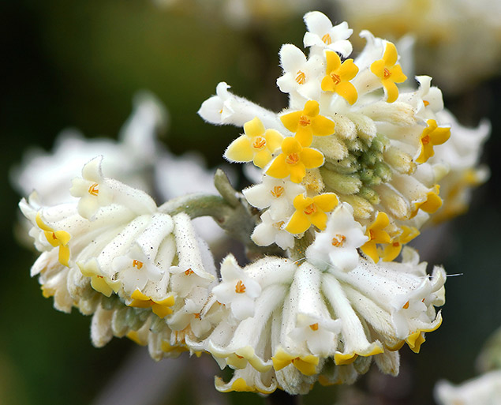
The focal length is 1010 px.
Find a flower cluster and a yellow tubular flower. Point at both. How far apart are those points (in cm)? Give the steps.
Flower cluster: pixel (298, 208), depth ≈ 19.7 cm
Yellow tubular flower: pixel (389, 72), depth ≈ 20.8 cm
Offset across the image ≈ 3.4 cm
Depth offset = 20.8 - 19.7 = 1.1 cm
Distance = √(offset across the image² + depth offset²) = √(3.4² + 1.1²) = 3.6 cm
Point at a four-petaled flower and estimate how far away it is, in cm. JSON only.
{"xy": [338, 241], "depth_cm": 19.5}
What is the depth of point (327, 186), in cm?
20.7
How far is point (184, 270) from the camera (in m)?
0.202
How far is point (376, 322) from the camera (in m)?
0.200
